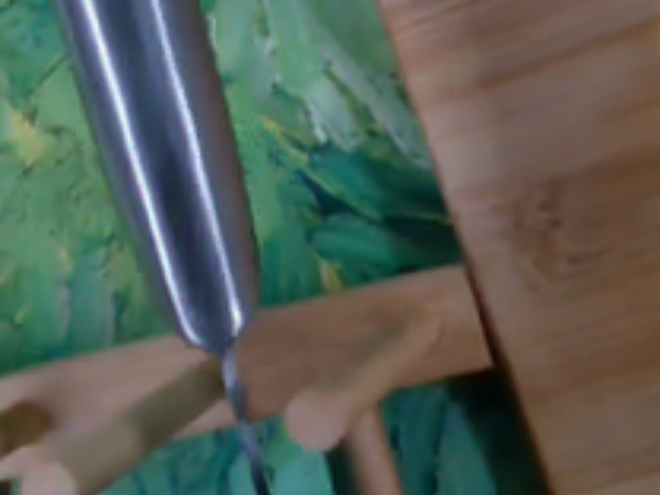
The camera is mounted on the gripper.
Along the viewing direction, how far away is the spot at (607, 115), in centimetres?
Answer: Around 27.3 cm
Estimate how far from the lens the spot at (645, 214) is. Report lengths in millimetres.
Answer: Around 274 mm
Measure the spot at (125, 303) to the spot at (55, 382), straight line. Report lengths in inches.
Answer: Around 0.9 in
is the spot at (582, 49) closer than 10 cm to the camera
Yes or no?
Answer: No
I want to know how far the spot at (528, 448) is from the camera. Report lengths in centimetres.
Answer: Around 29.5 cm
